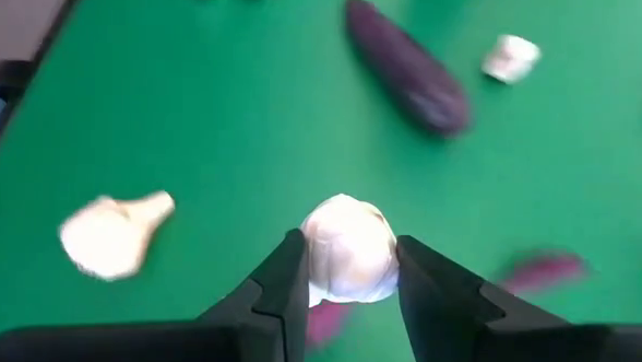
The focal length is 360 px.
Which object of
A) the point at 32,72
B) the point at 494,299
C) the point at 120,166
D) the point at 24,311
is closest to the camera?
the point at 494,299

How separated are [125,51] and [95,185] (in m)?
0.123

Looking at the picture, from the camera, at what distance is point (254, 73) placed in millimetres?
299

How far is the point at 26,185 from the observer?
25.3 centimetres

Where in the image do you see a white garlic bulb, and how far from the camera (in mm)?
(348, 247), 102 mm

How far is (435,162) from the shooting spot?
272 millimetres

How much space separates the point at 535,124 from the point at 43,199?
0.380 meters

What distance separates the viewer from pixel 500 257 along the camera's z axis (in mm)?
245

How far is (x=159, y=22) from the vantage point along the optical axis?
0.318 m

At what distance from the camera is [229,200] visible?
0.254 metres

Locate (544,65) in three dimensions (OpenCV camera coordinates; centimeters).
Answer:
(20.0, -10.4, 31.5)

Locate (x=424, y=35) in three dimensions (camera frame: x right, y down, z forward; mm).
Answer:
(94, -132, 323)

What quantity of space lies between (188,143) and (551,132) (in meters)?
0.291

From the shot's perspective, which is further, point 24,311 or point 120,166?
point 120,166

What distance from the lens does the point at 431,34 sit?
32.4 centimetres

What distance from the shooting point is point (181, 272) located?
233 mm

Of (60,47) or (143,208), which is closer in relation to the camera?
(143,208)

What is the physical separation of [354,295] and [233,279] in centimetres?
14.9
